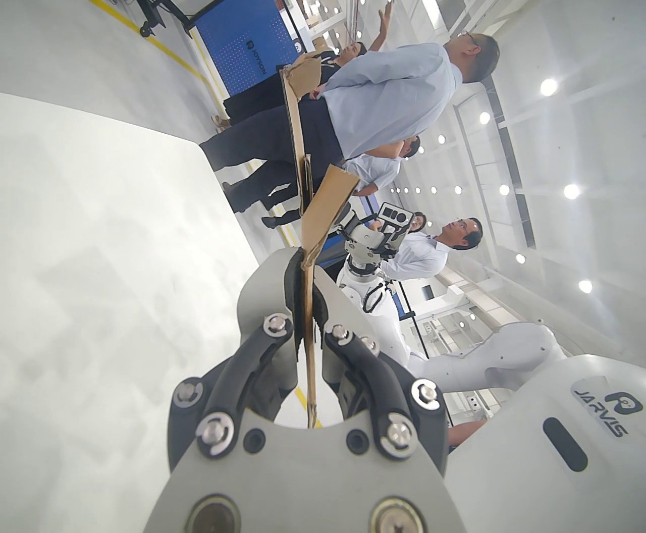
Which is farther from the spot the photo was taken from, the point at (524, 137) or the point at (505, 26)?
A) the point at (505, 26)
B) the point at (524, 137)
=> B
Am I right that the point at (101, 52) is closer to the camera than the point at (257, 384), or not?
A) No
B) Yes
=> A
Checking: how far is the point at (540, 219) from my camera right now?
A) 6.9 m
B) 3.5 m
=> B
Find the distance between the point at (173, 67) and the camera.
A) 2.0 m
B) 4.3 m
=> A
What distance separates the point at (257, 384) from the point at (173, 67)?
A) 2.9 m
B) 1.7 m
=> A
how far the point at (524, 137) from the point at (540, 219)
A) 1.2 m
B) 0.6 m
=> A
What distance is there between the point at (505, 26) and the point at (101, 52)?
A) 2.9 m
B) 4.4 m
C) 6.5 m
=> B
